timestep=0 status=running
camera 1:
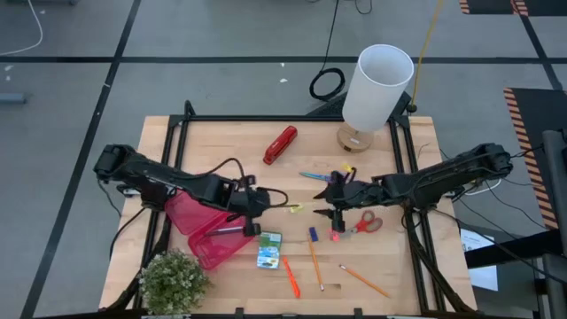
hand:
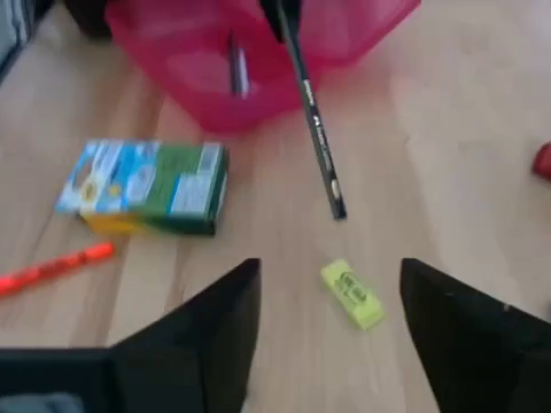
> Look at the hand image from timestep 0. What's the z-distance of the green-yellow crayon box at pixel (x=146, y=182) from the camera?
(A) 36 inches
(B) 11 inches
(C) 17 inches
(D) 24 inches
B
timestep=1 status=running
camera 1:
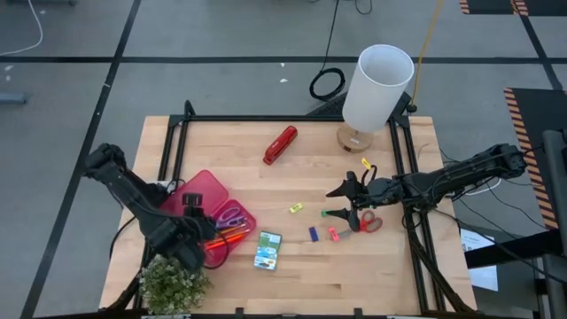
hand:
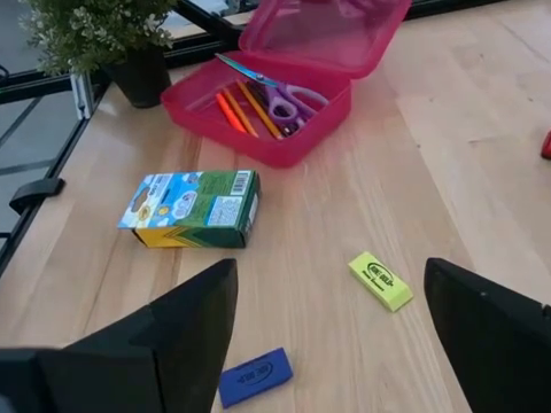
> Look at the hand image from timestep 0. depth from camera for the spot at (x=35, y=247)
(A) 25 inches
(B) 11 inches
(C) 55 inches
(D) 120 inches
B
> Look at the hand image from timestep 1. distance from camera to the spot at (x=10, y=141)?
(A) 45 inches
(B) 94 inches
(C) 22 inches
B
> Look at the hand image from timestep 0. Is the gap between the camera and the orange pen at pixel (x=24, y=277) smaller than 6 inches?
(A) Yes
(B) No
B
